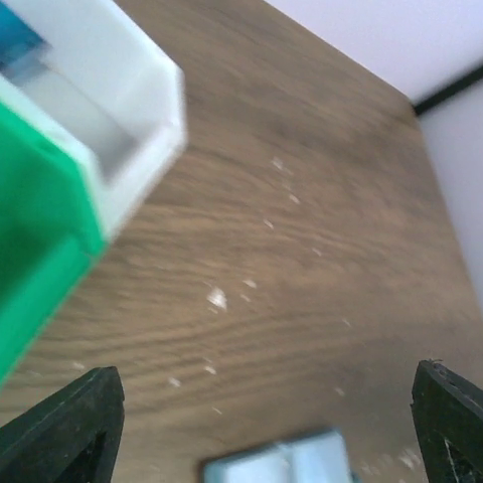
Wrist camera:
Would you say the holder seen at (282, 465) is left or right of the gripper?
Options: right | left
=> right
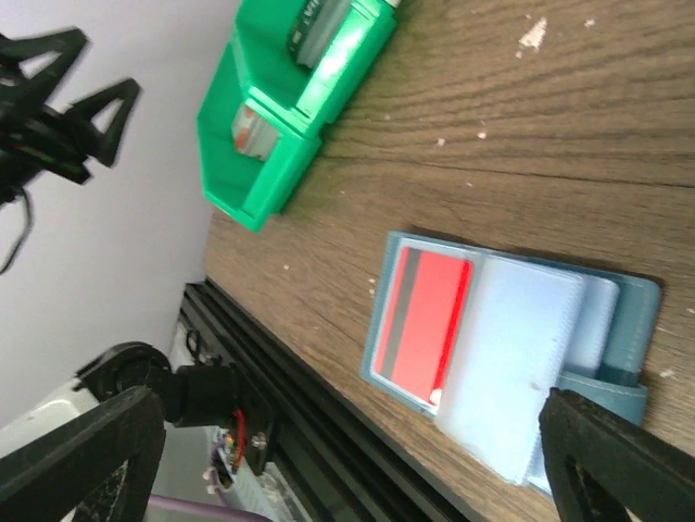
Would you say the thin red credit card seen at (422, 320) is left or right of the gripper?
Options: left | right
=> right
